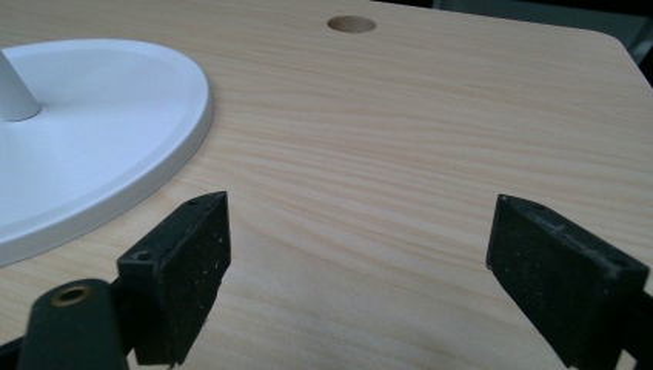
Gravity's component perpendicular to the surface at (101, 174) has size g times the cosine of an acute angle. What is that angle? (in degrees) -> 1°
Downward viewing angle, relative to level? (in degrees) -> 45°
